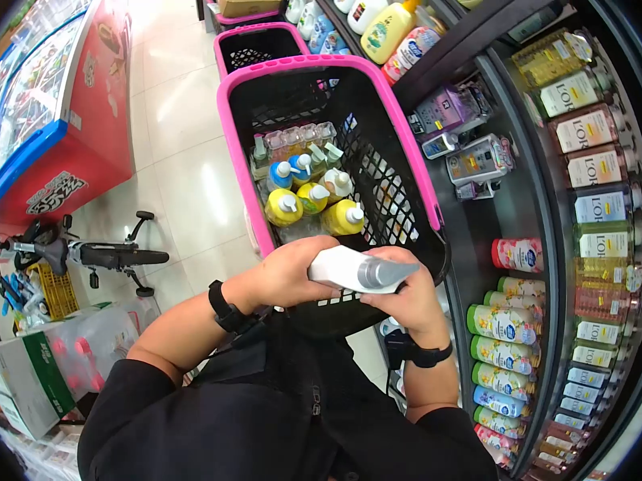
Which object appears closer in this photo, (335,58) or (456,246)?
(335,58)

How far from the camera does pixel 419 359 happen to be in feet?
1.066

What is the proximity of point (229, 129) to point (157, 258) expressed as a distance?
0.884 m

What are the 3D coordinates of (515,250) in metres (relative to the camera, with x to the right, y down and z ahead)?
(0.566, 0.032, 0.555)

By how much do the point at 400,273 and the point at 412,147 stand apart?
0.341m

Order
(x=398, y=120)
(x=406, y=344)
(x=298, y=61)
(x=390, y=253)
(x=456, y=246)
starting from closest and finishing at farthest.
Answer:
(x=390, y=253) → (x=406, y=344) → (x=298, y=61) → (x=398, y=120) → (x=456, y=246)

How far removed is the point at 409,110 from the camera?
538 millimetres

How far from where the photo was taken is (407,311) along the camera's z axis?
0.299 meters

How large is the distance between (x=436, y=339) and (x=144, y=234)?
4.482ft

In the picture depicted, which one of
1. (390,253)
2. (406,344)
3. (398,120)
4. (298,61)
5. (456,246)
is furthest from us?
(456,246)

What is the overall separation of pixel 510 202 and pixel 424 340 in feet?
1.986

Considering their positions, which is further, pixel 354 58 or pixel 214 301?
pixel 354 58

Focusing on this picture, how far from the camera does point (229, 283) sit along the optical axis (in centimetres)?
31.5

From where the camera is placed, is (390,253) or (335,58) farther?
(335,58)

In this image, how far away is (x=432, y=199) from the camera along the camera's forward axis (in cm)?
48.7

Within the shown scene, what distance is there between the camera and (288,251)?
1.027 ft

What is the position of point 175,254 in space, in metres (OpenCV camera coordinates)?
(-0.755, 0.074, 1.130)

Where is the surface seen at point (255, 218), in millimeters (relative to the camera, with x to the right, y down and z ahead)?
(-107, -36, 394)

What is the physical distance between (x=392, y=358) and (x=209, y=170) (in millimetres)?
1702

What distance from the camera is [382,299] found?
0.305m

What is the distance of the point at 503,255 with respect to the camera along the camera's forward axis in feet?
1.960

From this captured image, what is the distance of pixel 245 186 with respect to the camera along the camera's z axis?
1.282 ft

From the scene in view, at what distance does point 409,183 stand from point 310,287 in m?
0.353
